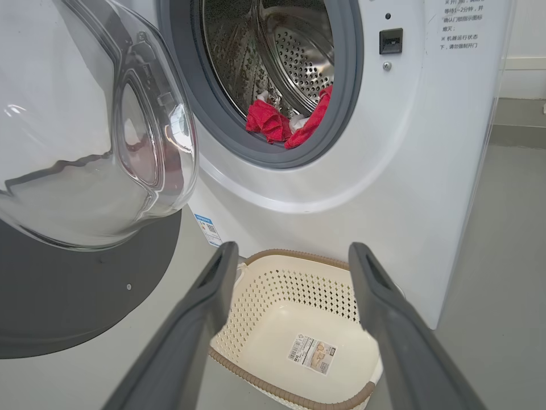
### Find the distance between point [497, 239] and the camera. (Unit: cm) Round it.
Approximately 59 cm.

### which is deeper the basket at [306, 285] or the washing machine at [404, 170]
The basket is deeper.

### camera to point [475, 242] distance pls
(Unit: cm) Round it.
Close to 60 cm.

### Depth of point [245, 324] from the viewer? (Unit: cm) Round it.
I'd say 54 cm.

### Find the distance between point [290, 15] and the camera. (Unit: cm) Round it.
It's roughly 56 cm from the lens.

### Point [520, 328] — depth? (Unit: cm) Round it.
I'd estimate 44 cm.

### Tell me if point [519, 335] is beyond 34 cm from the camera. (Y/N)
Y

